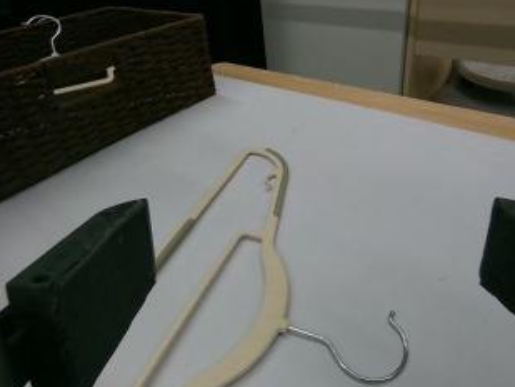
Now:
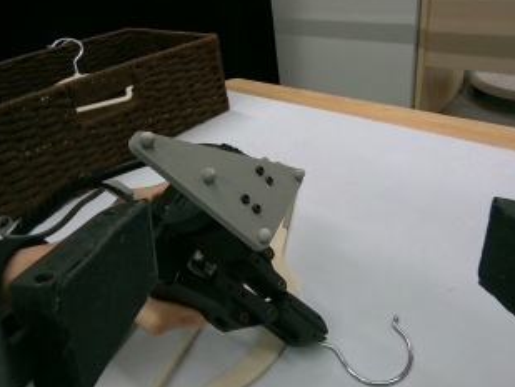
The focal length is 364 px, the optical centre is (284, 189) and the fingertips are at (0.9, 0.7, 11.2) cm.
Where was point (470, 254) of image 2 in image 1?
[465, 244]
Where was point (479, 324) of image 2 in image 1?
[473, 316]
